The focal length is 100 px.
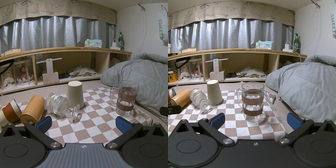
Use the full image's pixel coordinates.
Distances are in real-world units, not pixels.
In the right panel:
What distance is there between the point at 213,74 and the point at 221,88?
0.581 feet

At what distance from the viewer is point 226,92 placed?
0.55 metres

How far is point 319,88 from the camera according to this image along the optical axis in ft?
1.25

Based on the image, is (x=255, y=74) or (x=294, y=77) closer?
(x=294, y=77)

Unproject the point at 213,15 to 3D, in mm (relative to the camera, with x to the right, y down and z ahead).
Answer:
(-458, -808, 857)

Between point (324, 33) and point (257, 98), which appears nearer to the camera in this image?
point (257, 98)

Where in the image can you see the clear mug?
[252,101]

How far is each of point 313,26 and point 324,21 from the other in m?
0.16

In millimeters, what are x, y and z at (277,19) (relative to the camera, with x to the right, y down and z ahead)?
(304, -818, 995)

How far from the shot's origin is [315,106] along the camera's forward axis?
34.9cm

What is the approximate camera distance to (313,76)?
1.517ft

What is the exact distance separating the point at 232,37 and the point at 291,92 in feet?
2.94

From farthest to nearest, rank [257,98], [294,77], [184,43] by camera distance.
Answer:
[184,43] → [294,77] → [257,98]

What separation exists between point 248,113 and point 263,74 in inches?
27.80

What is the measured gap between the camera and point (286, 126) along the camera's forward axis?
1.366 ft

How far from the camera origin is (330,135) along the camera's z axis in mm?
45

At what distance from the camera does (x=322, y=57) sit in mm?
573

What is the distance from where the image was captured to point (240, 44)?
105.5 cm
